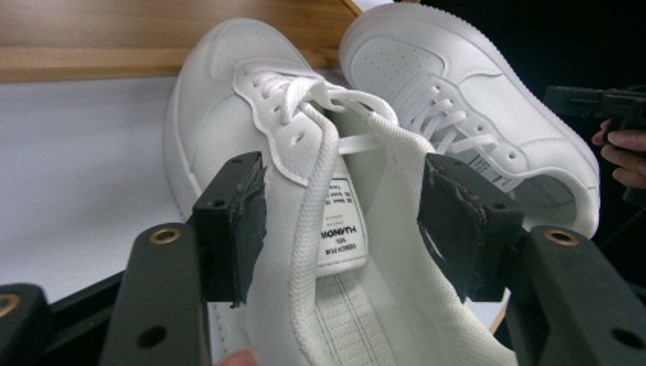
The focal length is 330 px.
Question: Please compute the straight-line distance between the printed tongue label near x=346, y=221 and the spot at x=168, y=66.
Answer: about 18.3 cm

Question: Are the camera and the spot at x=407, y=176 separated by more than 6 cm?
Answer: yes

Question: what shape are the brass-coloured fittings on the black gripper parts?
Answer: they're round, like little rings.

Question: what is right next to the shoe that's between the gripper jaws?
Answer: another white shoe

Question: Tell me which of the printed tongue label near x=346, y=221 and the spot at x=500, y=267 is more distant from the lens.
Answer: the printed tongue label near x=346, y=221

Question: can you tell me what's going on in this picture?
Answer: a black gripper is positioned around a white lace-up sneaker, with a second one beside it, a wooden edge behind them and part of a hand at the right.

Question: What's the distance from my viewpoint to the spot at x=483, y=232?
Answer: about 7.8 cm

